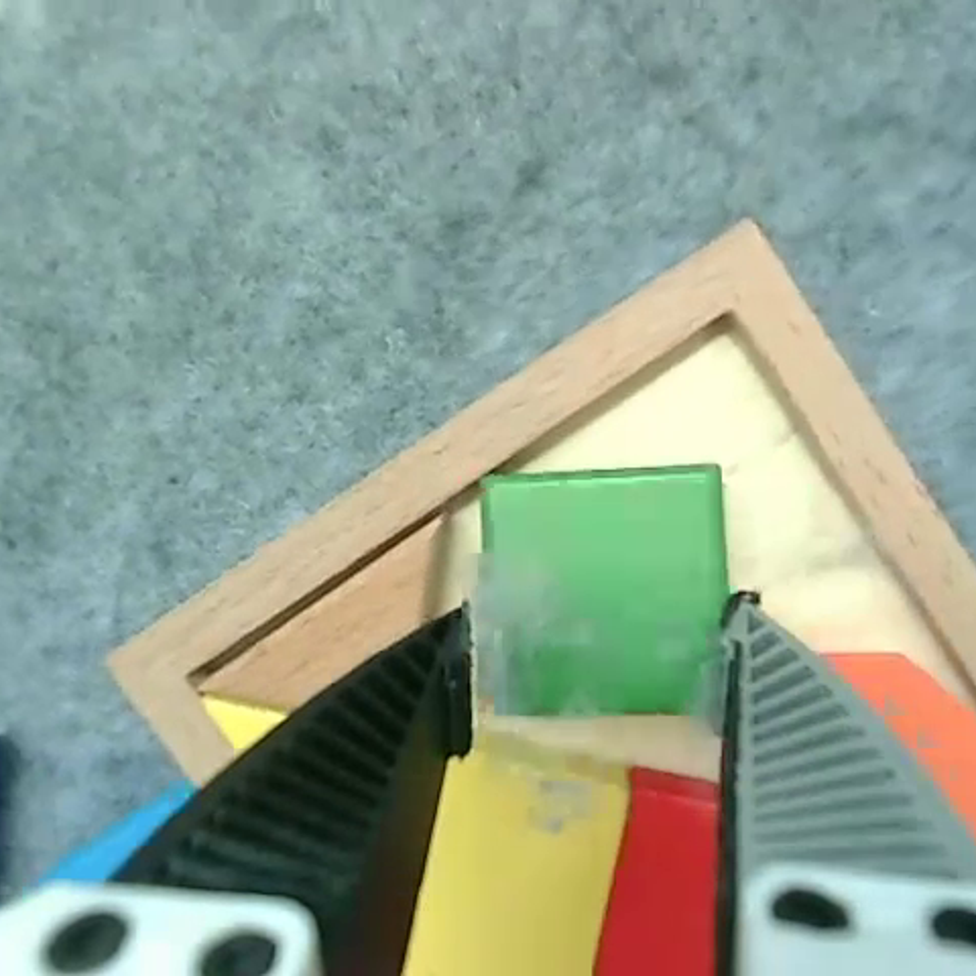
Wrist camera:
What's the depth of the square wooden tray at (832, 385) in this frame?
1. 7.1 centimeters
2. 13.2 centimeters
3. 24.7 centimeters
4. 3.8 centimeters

2.

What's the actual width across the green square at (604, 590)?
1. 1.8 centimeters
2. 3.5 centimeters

2.

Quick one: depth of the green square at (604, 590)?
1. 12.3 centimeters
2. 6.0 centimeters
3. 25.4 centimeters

1.

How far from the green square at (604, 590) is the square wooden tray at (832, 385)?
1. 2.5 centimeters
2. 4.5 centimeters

2.

